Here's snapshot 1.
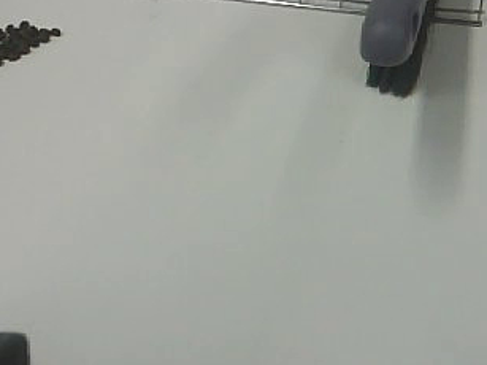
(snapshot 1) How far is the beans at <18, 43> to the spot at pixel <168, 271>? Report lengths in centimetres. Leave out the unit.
26.2
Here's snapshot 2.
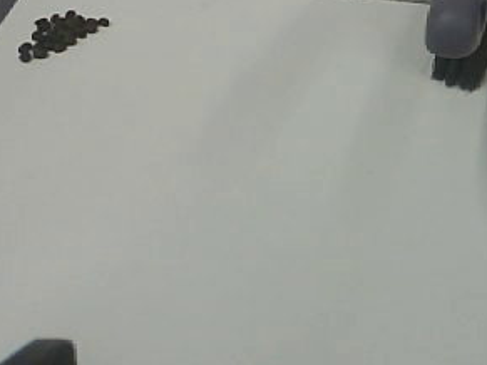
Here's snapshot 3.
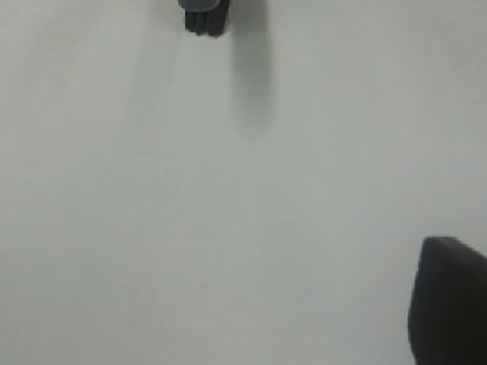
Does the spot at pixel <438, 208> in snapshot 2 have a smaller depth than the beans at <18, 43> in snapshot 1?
yes
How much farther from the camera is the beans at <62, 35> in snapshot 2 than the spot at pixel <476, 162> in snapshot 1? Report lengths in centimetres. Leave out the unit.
11.4
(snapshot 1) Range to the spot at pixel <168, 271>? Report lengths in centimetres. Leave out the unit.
46.0
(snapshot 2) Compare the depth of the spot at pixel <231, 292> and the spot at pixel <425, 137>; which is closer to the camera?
spot at pixel <231, 292>
